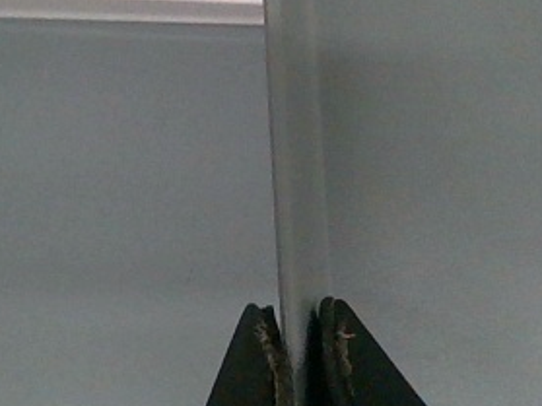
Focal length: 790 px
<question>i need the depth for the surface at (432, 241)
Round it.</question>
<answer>11 cm</answer>
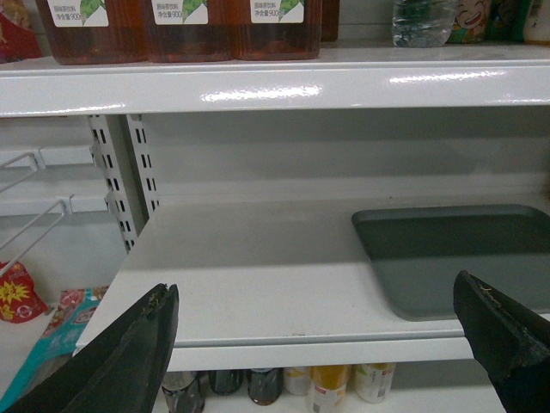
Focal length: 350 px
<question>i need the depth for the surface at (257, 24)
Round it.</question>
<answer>28 cm</answer>
